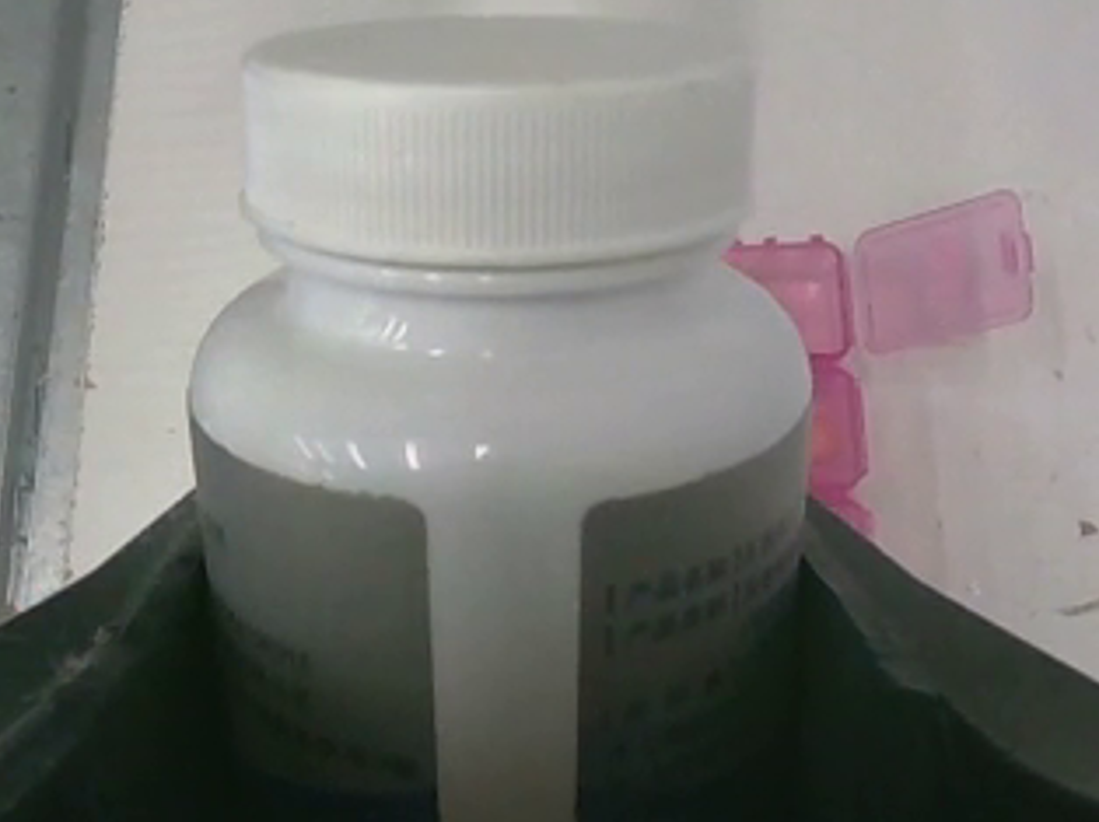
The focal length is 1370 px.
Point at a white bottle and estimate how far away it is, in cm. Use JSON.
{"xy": [498, 428], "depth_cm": 9.0}
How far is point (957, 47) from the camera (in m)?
0.33
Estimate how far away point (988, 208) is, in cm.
28.9
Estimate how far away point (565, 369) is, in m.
0.09
